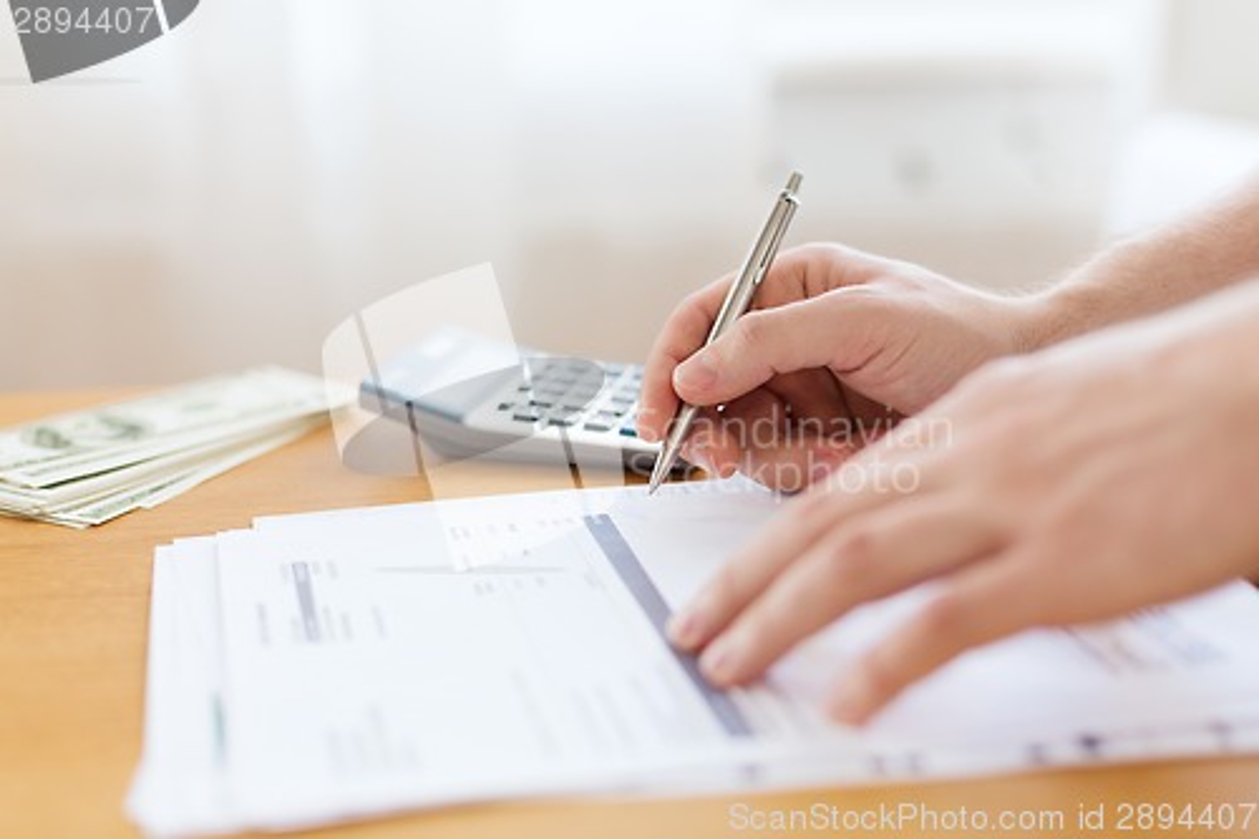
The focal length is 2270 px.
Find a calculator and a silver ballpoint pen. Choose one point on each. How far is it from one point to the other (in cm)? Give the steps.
Calculator: pixel (512, 401), depth ≈ 91.4 cm
Silver ballpoint pen: pixel (733, 313), depth ≈ 86.0 cm
Gap across the image ≈ 9.3 cm
Depth gap = 91.4 − 86.0 = 5.4 cm
Total distance = √(gap across the image² + depth gap²) = √(9.3² + 5.4²) = 10.8 cm
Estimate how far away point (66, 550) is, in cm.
80.9
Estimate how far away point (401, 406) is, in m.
0.913
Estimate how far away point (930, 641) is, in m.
0.633
